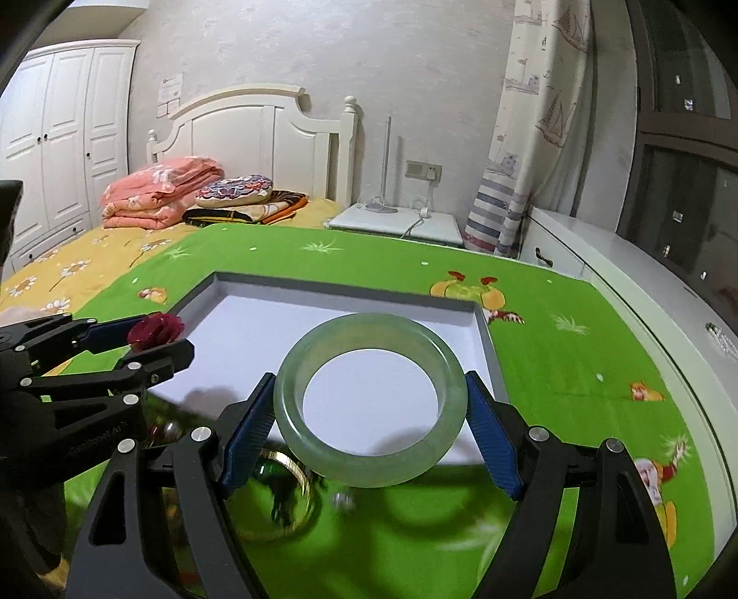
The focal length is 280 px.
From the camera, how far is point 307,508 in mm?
124

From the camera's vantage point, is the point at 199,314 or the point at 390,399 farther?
the point at 199,314

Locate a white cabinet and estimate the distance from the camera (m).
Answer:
(614, 272), 0.359 m

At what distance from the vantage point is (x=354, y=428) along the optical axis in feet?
0.584

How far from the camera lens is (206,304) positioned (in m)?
0.272

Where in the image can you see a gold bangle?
[282, 498]

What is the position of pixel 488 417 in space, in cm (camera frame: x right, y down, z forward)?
(3.8, 3.7, 8.2)

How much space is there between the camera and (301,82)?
1.093 meters

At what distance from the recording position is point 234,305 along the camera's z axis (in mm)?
281

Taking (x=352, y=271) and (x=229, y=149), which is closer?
(x=352, y=271)

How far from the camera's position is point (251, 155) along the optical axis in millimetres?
1310

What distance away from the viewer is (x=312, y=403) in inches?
7.57

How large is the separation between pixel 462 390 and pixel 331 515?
0.107 meters

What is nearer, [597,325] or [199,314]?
[199,314]

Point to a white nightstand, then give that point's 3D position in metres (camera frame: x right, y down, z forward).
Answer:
(397, 221), at (0.108, -0.338, 1.131)

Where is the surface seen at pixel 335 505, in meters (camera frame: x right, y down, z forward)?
(-0.020, 0.111, 0.127)

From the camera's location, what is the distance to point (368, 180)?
1.324m

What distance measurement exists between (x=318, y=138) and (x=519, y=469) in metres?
1.471

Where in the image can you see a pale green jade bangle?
(369, 406)

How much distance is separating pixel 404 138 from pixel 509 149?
53.1 centimetres

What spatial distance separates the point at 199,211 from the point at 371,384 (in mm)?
1179
